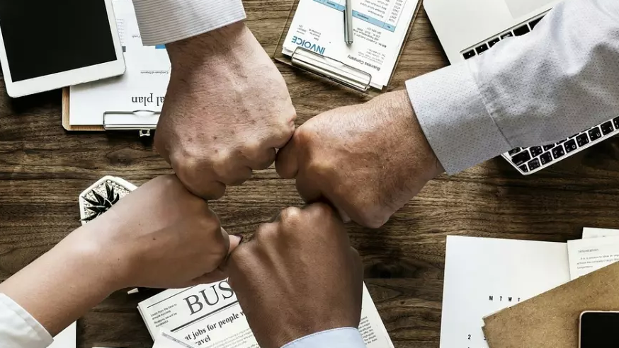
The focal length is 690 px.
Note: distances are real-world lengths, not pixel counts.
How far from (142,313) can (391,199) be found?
1.51 ft

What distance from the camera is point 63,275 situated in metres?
0.93

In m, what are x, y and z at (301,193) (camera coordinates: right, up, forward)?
(-0.01, -0.03, 1.04)

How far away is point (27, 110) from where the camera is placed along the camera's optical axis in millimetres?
1152

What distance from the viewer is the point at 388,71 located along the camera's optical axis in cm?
115

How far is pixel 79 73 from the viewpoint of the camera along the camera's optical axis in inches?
44.8

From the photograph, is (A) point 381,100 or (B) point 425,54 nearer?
(A) point 381,100

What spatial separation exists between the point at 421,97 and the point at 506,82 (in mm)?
108

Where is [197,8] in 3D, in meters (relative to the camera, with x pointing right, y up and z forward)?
(-0.15, 0.23, 0.93)

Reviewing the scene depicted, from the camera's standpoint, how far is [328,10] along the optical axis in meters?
1.16

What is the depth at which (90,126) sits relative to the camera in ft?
3.76

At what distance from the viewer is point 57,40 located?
1.13 metres

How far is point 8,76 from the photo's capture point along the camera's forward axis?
44.5 inches

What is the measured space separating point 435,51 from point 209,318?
0.58m

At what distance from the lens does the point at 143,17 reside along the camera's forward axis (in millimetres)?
949

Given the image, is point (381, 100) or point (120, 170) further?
point (120, 170)

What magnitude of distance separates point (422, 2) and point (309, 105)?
0.25 metres

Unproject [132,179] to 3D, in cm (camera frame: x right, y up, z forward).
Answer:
(-30, -1, 115)

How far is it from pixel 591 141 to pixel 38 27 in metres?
0.92

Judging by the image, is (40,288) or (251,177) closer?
(40,288)

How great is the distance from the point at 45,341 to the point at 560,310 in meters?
0.78
